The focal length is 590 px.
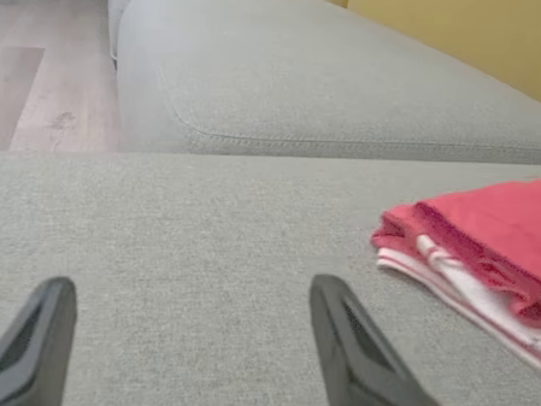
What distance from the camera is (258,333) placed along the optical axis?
0.818 feet

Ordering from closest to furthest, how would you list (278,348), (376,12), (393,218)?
1. (278,348)
2. (393,218)
3. (376,12)

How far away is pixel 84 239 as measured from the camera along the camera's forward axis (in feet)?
0.981

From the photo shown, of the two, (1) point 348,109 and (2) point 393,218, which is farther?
(1) point 348,109

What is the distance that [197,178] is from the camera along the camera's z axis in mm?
396

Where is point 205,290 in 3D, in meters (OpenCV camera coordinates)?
(-0.030, 0.041, 0.271)

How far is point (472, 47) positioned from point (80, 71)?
1330mm

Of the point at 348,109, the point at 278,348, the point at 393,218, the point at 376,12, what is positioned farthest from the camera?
the point at 376,12

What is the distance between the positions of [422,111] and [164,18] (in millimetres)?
566

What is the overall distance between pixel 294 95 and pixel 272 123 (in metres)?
0.073

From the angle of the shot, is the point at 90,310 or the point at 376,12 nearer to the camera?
the point at 90,310

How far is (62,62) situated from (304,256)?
1974 millimetres

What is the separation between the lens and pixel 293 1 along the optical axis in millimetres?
1367

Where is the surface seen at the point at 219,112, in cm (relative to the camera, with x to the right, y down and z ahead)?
(-5.7, -9.9, 65.3)

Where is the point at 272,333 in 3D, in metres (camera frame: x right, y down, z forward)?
(0.001, 0.056, 0.251)

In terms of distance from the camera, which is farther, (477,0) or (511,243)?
(477,0)

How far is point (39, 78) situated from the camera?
6.033 feet

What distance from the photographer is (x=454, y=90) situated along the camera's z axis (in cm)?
81.1

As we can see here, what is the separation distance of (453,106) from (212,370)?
0.600 m

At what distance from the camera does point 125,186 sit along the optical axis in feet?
1.212

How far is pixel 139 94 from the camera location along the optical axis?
876 mm

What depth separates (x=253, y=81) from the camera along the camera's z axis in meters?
0.725

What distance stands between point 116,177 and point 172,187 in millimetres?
39
